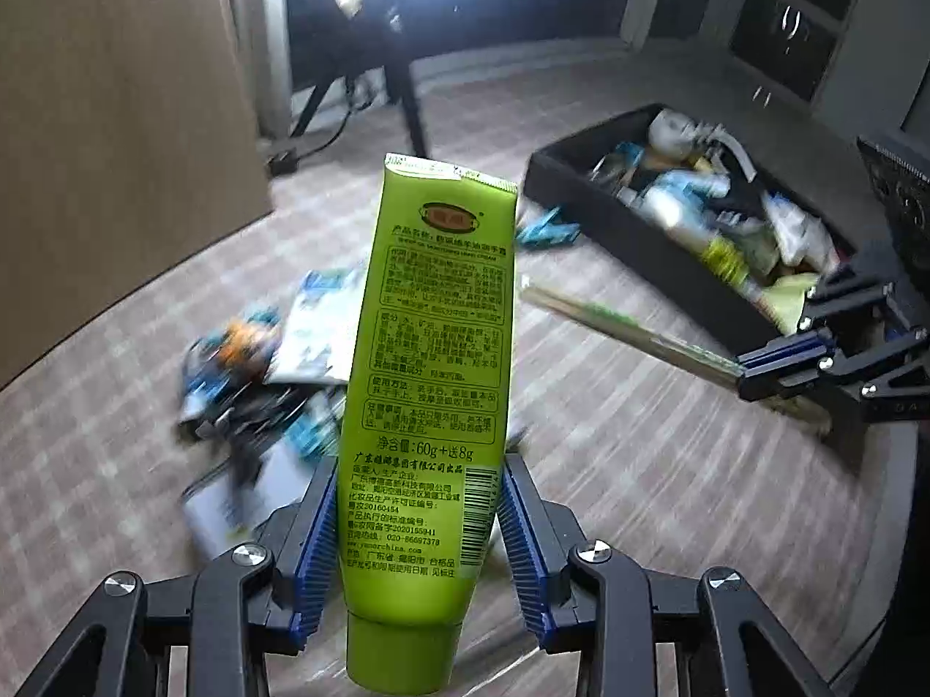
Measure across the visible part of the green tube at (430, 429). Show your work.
Actual span ≈ 4.0 cm
Edges: (343, 419), (505, 438)
Span in pixels = √((505 - 343)² + (438 - 419)²) = 163 px
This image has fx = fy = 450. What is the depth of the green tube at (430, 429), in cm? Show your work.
Depth = focal length × actual span / span in pixels = 450 × 4.0 / 163 = 11.0 cm
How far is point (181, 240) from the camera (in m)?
0.289
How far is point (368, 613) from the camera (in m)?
0.097
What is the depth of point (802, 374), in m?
0.106
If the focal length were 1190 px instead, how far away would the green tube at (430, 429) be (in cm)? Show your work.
Depth = focal length × actual span / span in pixels = 1190 × 4.0 / 163 = 29.2 cm
